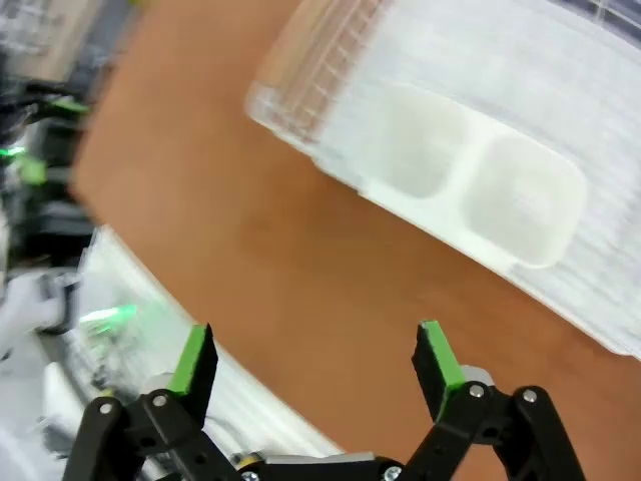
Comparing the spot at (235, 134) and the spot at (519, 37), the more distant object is the spot at (235, 134).
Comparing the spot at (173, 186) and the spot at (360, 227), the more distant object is the spot at (173, 186).
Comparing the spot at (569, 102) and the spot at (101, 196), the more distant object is the spot at (101, 196).
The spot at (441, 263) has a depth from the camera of 35.6 cm.
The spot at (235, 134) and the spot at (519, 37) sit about 39.1 cm from each other.
